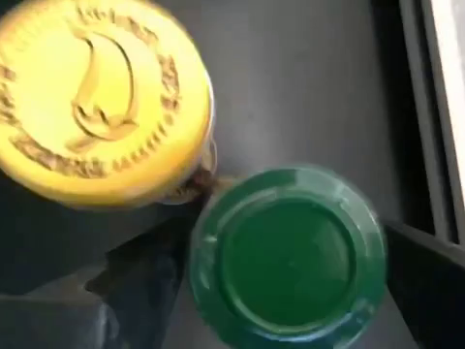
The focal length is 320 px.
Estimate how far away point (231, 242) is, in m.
0.070
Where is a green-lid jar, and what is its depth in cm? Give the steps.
Location: (287, 255)
Edges: (189, 256), (387, 256)
Size in the image = 387 - 189 = 198 px
Physical size: about 4.7 cm
Distance = focal length * physical size / size in the image = 320 * 4.7 / 198 = 7.6 cm
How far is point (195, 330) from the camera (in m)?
0.167
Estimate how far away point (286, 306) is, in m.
0.070
